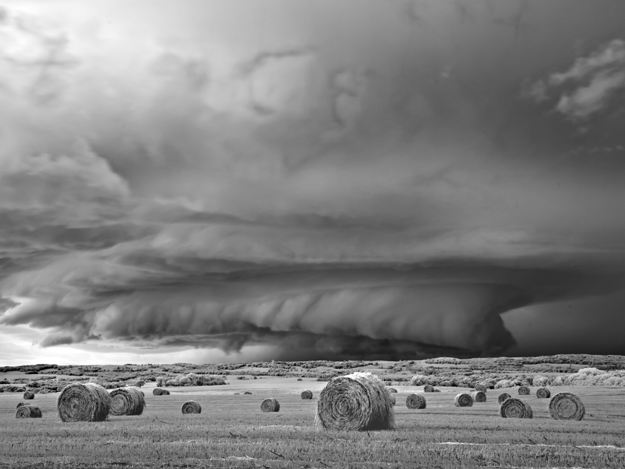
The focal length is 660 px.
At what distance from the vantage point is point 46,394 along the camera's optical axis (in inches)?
2580

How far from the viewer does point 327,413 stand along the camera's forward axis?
25.8 meters

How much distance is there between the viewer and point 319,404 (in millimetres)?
26094

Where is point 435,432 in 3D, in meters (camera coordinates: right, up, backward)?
(4.27, -6.83, -22.87)

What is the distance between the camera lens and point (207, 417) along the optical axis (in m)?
30.3

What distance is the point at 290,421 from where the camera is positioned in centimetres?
2832

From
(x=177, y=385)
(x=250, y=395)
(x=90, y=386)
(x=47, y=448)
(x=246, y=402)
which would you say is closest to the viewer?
(x=47, y=448)

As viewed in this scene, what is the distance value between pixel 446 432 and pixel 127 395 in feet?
60.2

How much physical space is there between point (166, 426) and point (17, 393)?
171 ft

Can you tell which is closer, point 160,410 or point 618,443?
point 618,443

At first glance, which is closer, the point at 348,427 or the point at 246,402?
the point at 348,427

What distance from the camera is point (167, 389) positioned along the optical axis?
225ft

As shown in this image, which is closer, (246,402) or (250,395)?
(246,402)

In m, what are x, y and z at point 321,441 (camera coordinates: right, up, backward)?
(0.28, -6.56, -20.99)

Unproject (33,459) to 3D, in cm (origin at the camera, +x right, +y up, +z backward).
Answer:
(-715, -577, -1690)

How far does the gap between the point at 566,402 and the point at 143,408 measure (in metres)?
21.5

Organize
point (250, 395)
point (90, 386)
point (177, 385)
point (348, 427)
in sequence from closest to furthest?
point (348, 427) → point (90, 386) → point (250, 395) → point (177, 385)

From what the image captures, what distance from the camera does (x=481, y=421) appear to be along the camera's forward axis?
28.0 m

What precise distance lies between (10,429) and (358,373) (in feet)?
44.4

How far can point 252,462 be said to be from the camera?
1621 centimetres

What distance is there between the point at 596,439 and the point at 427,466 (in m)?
8.78

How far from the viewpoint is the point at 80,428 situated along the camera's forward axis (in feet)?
85.4

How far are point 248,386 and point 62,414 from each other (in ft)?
157
